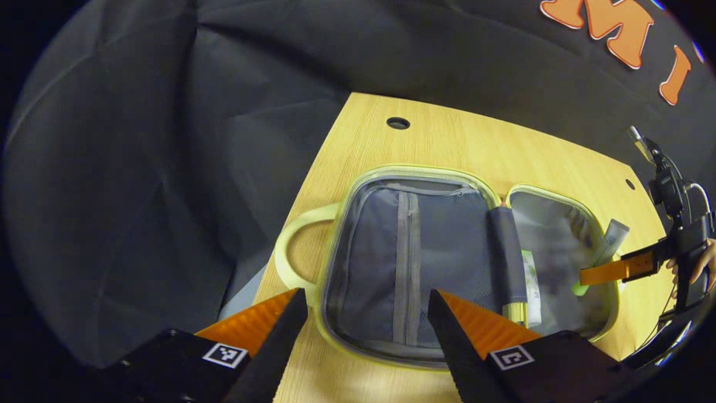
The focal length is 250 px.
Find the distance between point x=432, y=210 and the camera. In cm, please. 33.5 cm from the camera.
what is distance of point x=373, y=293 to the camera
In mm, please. Its depth is about 255 mm.
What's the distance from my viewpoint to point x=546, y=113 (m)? Approximately 0.504 m.
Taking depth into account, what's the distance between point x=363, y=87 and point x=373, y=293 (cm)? It's about 55.6 cm.
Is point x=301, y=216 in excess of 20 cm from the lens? yes
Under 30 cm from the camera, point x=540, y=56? no
